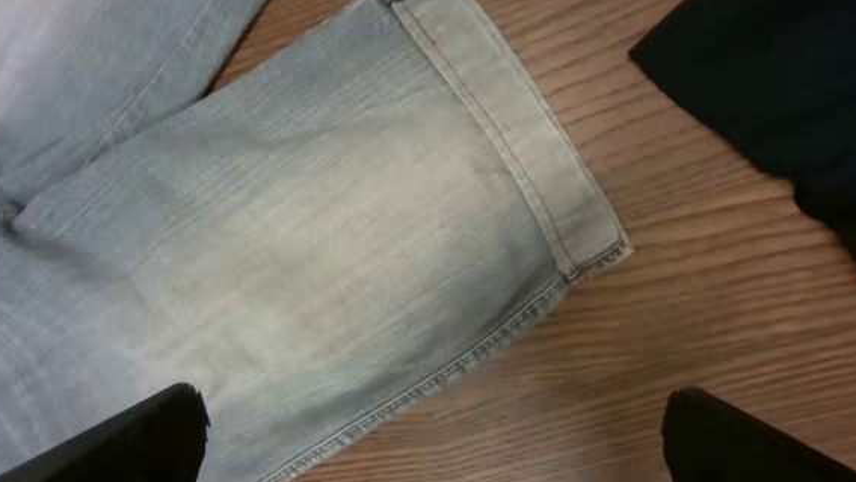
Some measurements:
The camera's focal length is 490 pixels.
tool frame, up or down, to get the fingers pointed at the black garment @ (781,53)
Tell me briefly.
Move up.
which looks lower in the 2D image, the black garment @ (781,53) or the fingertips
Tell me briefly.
In the 2D image, the fingertips appear lower than the black garment @ (781,53).
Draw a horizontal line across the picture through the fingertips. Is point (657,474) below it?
Yes.
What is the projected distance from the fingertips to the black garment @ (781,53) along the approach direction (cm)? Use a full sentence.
The approach-axis offset between the TCP and the black garment @ (781,53) is 17.1 centimeters.
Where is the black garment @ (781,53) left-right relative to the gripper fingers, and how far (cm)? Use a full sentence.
With respect to the gripper tips, the lateral displacement of the black garment @ (781,53) is 16.2 centimeters right.
